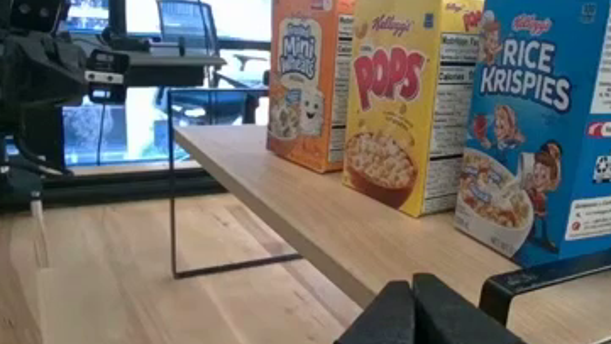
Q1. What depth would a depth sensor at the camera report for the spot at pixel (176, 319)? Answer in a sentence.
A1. The camera is separated from the spot at pixel (176, 319) by 47.0 centimeters.

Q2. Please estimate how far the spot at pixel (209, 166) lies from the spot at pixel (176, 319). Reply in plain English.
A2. Straight-line distance, the spot at pixel (209, 166) to the spot at pixel (176, 319): 14.8 centimeters.

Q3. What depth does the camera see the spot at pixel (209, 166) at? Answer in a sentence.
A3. The picture puts the spot at pixel (209, 166) at a depth of 40.7 centimeters.

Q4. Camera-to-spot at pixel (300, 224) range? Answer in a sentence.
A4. The z-distance from the camera to the spot at pixel (300, 224) is 28.8 centimeters.

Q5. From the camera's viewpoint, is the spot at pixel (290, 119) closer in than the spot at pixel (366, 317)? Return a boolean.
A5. False

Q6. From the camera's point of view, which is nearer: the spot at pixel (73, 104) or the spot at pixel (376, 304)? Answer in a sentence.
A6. Between the spot at pixel (376, 304) and the spot at pixel (73, 104), the nearer to the camera turns out to be the spot at pixel (376, 304).

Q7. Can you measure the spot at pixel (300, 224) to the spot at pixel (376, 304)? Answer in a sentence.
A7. A string stretched from the spot at pixel (300, 224) to the spot at pixel (376, 304) would measure 20.5 centimeters.

